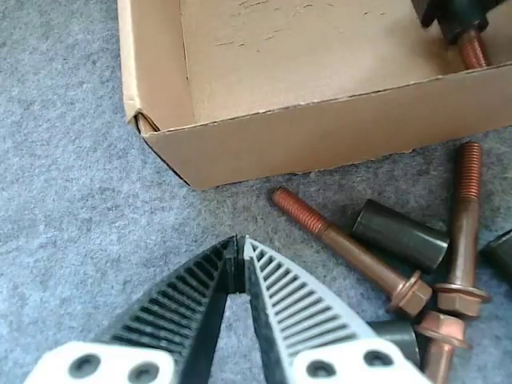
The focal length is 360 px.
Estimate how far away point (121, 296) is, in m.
0.154
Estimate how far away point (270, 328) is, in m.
0.088
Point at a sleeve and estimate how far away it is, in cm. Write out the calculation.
Location: (400, 234)
Opposite edges: (393, 253), (410, 218)
Span in the image = √((410 - 393)² + (253 - 218)²) = 39 px
True span ≈ 1.5 cm
Depth = focal length · true span / span in the image = 360 · 1.5 / 39 = 13.8 cm
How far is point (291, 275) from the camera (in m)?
0.105
